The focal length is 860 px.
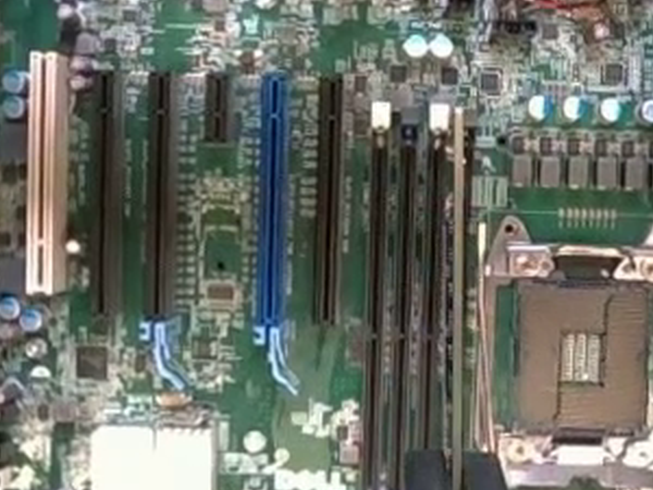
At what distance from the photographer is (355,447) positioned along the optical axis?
320mm

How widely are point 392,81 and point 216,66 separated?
64mm

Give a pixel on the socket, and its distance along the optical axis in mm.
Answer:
(573, 356), 314 mm

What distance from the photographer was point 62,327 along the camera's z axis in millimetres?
323

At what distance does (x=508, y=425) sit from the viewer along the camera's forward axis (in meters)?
0.316

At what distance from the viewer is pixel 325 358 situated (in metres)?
0.319

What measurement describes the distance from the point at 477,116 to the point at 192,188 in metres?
0.107

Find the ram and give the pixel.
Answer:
(458, 427)

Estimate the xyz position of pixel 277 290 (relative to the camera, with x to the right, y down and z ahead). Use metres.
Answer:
(-0.017, 0.016, 0.313)

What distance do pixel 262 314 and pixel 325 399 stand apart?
0.041 meters

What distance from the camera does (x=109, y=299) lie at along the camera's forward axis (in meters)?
0.314

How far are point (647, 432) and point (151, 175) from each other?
205 mm

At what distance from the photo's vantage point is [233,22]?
1.028 ft

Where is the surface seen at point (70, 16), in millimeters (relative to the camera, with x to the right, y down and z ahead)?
(-91, -81, 309)

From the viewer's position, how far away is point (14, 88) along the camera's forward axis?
31.0 cm

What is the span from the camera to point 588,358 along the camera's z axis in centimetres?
31.3
